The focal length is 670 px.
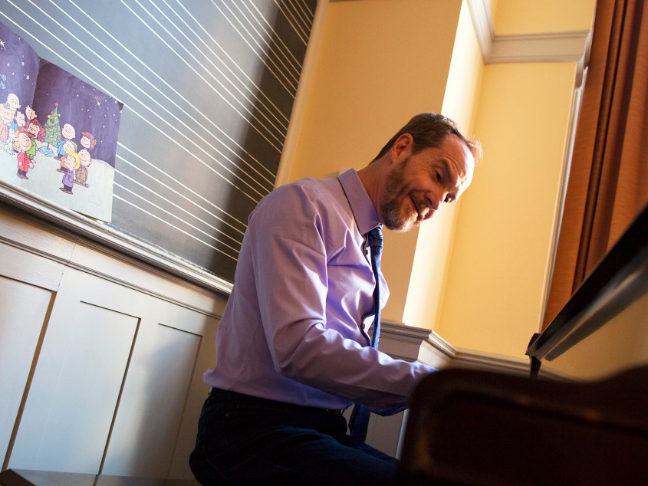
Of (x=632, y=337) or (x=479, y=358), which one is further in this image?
(x=479, y=358)

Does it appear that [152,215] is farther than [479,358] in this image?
No

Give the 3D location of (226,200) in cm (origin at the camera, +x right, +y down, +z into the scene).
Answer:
(-31, -14, 211)

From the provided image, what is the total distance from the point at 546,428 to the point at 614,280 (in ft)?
1.07

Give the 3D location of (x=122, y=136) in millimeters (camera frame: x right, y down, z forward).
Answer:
(-493, -260, 1609)

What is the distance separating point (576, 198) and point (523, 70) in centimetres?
61

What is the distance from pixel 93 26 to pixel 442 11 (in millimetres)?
1456

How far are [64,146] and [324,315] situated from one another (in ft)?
2.30

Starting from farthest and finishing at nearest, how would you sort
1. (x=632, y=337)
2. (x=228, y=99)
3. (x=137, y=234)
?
1. (x=228, y=99)
2. (x=137, y=234)
3. (x=632, y=337)

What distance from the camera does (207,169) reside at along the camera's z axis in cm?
200

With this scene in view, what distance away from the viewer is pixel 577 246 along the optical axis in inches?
103

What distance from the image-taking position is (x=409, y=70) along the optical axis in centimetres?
252

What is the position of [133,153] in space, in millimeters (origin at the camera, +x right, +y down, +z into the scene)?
(-480, -224, 1654)

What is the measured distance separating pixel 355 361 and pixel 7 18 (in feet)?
3.12

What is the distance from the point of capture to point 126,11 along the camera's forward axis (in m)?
1.61

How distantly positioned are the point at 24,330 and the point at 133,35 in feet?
2.53

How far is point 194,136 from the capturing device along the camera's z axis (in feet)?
6.28

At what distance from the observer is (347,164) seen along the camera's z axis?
248 cm

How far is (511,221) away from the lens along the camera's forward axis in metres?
2.75

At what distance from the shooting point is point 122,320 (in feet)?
5.31

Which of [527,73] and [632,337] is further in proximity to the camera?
[527,73]

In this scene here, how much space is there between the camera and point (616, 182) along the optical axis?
8.81 ft

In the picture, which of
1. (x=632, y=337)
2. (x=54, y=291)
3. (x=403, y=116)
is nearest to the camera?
(x=632, y=337)
